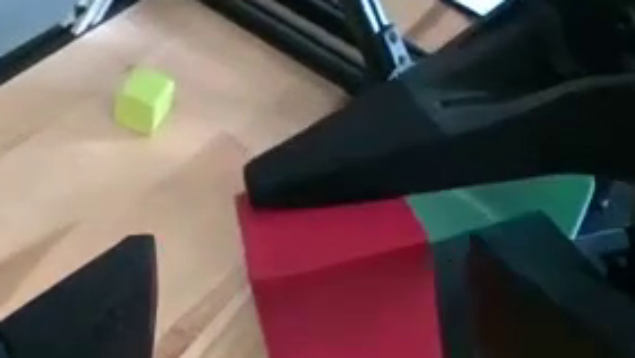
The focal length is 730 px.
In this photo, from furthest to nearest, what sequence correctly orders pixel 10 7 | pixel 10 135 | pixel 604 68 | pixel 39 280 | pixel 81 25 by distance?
pixel 10 7 > pixel 81 25 > pixel 10 135 > pixel 39 280 > pixel 604 68

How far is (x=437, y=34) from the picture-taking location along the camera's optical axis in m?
0.669

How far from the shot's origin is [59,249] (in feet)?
1.391

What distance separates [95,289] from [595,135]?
0.092m

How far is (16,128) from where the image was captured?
0.473 meters

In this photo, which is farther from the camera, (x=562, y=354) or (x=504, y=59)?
(x=504, y=59)

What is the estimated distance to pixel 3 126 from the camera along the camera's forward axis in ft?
1.545

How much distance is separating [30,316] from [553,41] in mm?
118

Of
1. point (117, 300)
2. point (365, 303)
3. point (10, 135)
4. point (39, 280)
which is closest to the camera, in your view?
point (117, 300)

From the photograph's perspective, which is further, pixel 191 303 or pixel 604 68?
pixel 191 303

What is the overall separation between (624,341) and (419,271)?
50 mm

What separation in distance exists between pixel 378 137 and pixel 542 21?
4.9cm

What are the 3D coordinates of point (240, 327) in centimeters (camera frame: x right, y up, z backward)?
(-4.6, -8.6, -42.5)

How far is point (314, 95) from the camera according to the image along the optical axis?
0.573 metres

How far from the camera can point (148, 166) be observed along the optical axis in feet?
1.581

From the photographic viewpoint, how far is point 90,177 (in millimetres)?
464

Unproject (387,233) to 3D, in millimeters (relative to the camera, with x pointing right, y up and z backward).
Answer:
(12, -9, -124)

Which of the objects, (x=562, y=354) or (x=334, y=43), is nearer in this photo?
(x=562, y=354)

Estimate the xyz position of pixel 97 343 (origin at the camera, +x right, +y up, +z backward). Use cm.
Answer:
(-2.3, -1.7, -7.5)

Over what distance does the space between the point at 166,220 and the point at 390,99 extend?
34.0 cm

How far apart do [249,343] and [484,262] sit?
1.096ft

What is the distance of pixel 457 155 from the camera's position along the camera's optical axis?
5.18 inches

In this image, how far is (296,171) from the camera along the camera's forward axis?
0.133 meters
